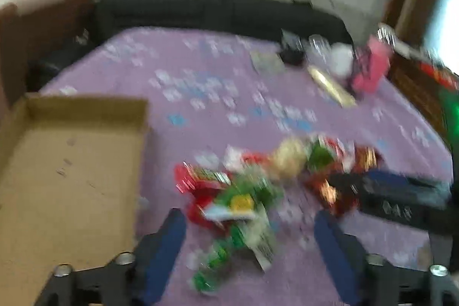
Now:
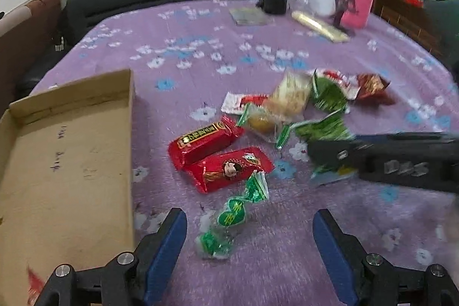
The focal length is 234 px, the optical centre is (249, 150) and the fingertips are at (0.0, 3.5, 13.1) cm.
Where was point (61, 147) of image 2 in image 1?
[69, 155]
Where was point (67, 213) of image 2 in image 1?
[68, 221]
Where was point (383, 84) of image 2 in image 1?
[377, 160]
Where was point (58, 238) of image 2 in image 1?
[56, 243]
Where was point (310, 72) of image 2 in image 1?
[312, 137]
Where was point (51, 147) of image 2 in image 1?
[60, 152]
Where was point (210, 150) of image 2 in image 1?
[209, 194]
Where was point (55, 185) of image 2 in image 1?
[59, 191]
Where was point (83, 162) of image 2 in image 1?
[89, 177]
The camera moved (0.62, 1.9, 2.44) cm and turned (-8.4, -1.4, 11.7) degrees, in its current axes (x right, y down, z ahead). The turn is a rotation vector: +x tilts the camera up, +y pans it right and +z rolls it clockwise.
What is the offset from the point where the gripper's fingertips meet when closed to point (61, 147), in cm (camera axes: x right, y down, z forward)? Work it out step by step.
Match in image 1: (69, 155)
Lens distortion: too large to triangulate
Depth ≈ 19.3 cm
Right of the camera ≈ -20.5 cm
Down from the camera ≈ -0.3 cm
From the fingertips = (right, down, depth) − fingertips = (-20.5, -0.3, 19.3) − (0.0, 3.5, 13.1) = (-20.5, -3.8, 6.2) cm
Between the fingers? no
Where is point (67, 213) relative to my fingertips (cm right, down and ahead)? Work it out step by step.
Match in image 1: (68, 221)
Lens distortion: too large to triangulate
Depth ≈ 14.8 cm
Right of the camera ≈ -15.5 cm
Down from the camera ≈ 5.3 cm
From the fingertips = (right, down, depth) − fingertips = (-15.5, 5.3, 14.8) − (0.0, 3.5, 13.1) = (-15.5, 1.8, 1.7) cm
Between the fingers? no
